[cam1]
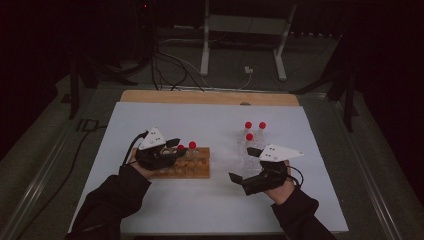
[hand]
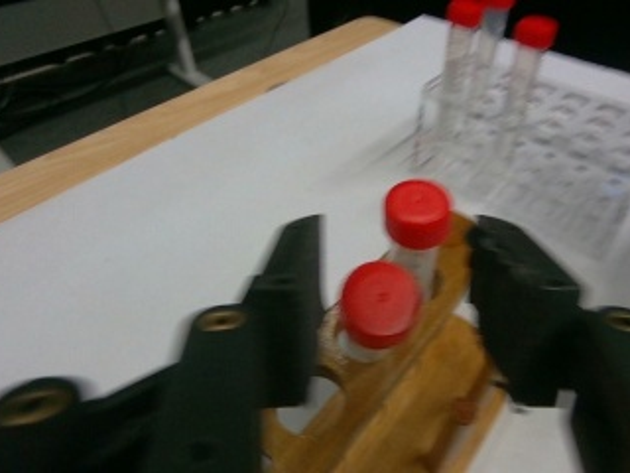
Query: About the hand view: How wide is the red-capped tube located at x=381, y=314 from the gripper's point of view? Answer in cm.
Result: ~1.9 cm
